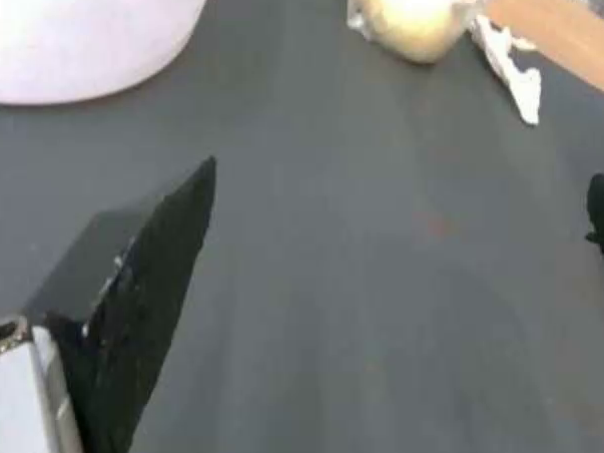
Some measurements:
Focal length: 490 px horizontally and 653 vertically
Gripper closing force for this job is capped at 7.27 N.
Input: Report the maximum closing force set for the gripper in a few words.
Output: 7.27 N
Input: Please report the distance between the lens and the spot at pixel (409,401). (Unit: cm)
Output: 20.1
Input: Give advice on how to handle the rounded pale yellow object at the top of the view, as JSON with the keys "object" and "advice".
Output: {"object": "rounded pale yellow object", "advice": "Grip it gently around its sides and lift slowly so it does not get squashed or roll away."}
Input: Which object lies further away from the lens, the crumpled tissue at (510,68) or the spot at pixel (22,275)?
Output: crumpled tissue at (510,68)
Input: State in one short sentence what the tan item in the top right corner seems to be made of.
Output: It seems to be made of wood.
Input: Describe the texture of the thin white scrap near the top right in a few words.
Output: Crumpled and wrinkled
